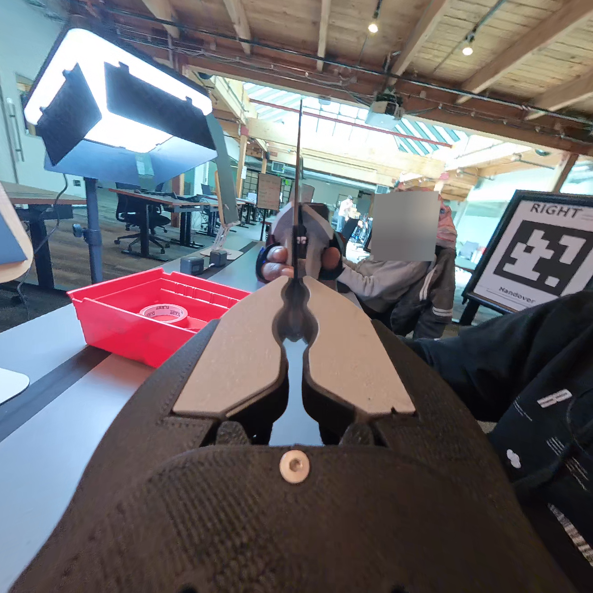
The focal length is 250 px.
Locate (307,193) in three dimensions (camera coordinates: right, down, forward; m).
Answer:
(0.110, -1.057, 2.561)

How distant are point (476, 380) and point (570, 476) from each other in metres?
0.142

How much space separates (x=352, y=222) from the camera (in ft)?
11.062

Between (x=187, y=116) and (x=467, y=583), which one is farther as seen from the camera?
(x=187, y=116)

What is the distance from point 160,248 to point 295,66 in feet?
12.744

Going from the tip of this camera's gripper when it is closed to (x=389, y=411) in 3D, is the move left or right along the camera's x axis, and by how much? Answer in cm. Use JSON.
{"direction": "right", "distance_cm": 2.4}

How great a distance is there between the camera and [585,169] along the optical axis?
461.7cm

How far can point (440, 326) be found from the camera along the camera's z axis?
41.70 inches

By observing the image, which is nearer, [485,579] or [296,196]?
[485,579]

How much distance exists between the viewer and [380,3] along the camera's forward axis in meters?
2.937

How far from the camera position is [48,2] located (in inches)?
147.16

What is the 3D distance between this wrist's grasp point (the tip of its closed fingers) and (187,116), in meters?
0.451

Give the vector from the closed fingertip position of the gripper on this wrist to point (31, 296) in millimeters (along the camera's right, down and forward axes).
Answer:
(-1945, 10, 1683)

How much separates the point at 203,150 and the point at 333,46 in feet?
16.630

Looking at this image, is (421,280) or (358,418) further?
(421,280)

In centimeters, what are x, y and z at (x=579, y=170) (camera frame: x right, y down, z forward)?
(530.5, -236.7, 466.8)

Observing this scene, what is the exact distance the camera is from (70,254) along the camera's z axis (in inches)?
110.42

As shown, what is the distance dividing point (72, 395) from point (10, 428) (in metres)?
0.063

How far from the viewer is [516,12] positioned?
273.4 centimetres

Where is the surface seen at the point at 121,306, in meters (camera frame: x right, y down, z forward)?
(-0.360, 0.021, 0.511)

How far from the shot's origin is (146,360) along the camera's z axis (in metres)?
0.426

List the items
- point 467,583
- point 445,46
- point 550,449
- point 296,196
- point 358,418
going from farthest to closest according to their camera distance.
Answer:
point 445,46
point 550,449
point 296,196
point 358,418
point 467,583

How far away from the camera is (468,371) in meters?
0.396

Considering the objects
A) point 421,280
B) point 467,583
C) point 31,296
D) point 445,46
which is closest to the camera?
point 467,583

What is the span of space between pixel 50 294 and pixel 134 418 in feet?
8.642

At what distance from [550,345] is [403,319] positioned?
2.680 feet

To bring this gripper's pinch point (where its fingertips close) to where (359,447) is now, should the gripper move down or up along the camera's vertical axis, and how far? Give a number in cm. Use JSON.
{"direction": "down", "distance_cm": 4.2}
